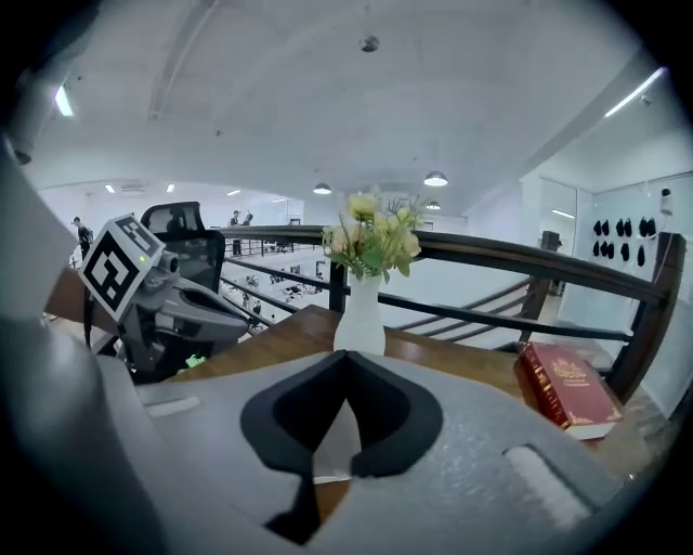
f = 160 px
What is the depth value of the spot at (240, 170) in feet? Just the number. Answer: 11.5
Of the spot at (383, 132) and the spot at (399, 222), which lies nearer to the camera? Answer: spot at (399, 222)
Is the spot at (351, 305) nearer than 0.4 ft to the camera or not? True or false? Answer: False
